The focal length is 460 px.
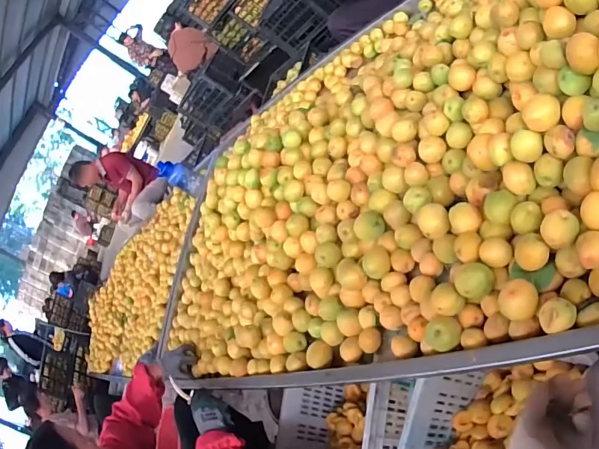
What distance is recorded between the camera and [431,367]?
23.71 inches

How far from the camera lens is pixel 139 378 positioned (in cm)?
119.7

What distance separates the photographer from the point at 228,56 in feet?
9.99

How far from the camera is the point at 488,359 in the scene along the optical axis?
0.52 m

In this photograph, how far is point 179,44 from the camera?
14.259 ft

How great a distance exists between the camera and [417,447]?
0.79 meters

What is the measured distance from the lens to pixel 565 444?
0.36m

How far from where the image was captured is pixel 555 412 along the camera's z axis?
0.40 m

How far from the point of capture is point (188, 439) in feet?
4.04
